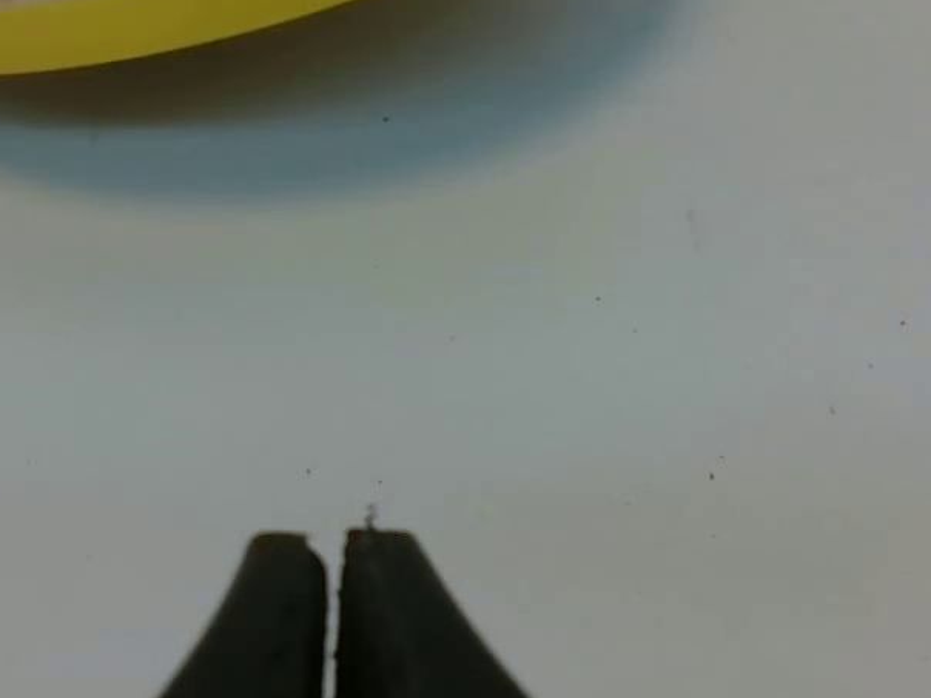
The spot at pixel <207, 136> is 0 inches above the tabletop.
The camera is 9 inches above the tabletop.
